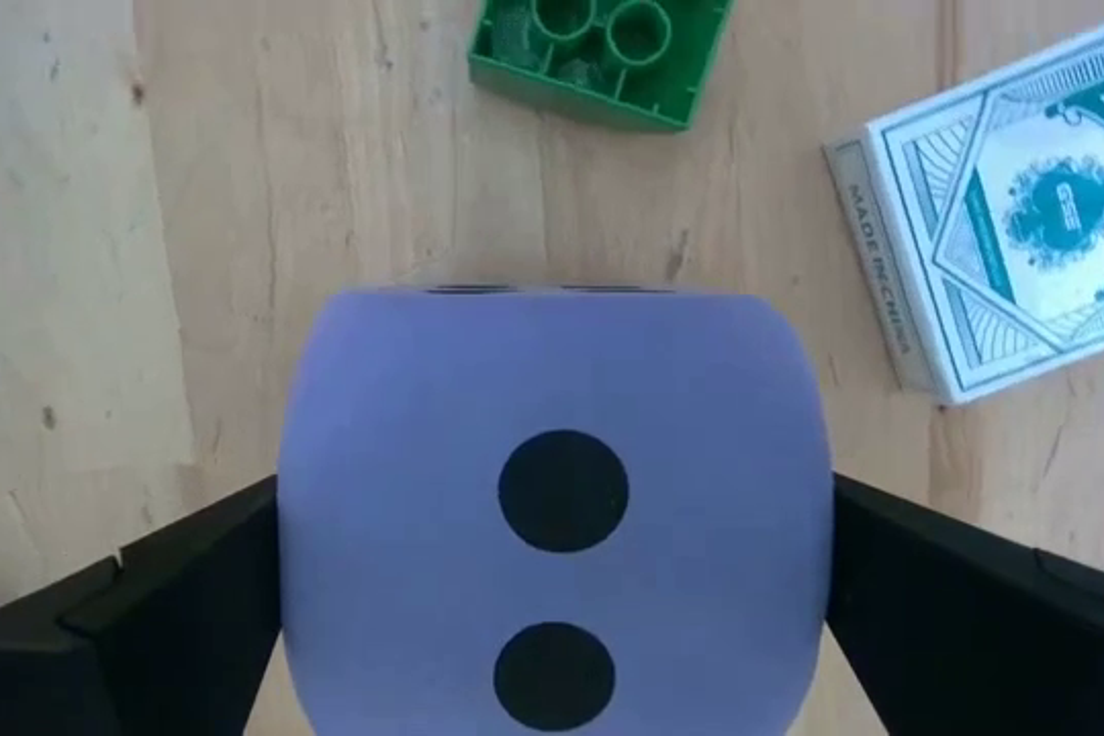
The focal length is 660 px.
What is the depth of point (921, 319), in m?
0.146
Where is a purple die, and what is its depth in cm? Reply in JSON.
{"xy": [557, 520], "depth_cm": 8.7}
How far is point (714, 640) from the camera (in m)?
0.089
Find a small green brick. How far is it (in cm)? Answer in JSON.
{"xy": [600, 52], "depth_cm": 13.6}
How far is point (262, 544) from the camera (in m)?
0.089
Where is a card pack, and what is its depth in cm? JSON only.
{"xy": [1008, 205], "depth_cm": 13.9}
